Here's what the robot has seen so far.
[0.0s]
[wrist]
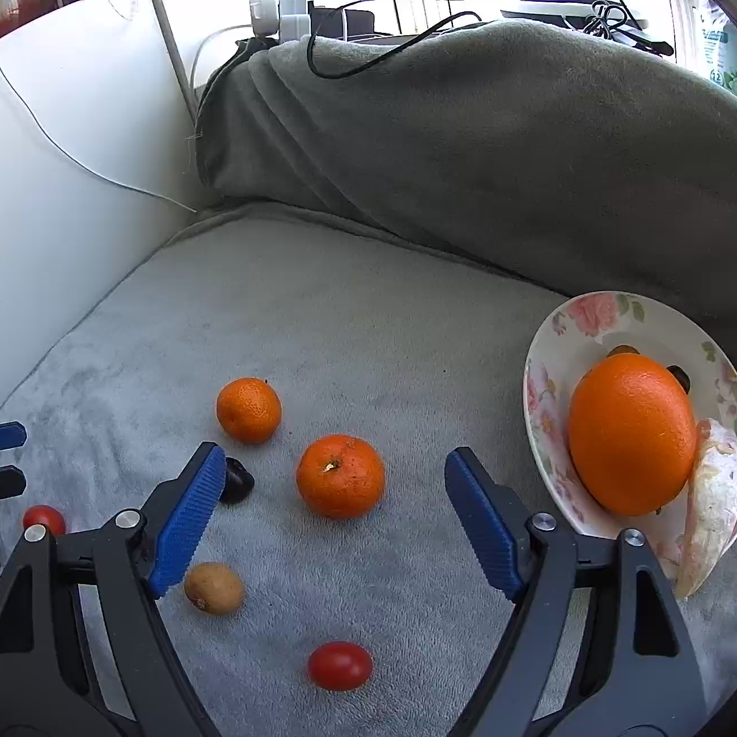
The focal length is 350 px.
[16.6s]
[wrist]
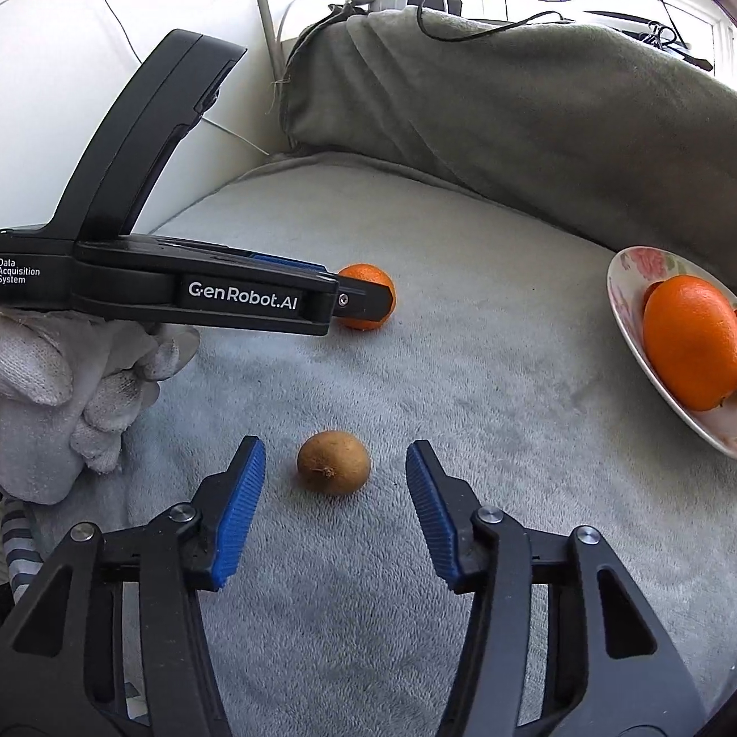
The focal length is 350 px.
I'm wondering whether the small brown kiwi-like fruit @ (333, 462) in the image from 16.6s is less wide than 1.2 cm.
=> No
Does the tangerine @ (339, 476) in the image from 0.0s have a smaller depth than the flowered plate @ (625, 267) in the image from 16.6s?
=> Yes
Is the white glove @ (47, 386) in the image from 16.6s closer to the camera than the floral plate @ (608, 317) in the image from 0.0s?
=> Yes
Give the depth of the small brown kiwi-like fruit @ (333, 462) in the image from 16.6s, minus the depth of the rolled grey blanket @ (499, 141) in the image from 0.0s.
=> -4.5 cm
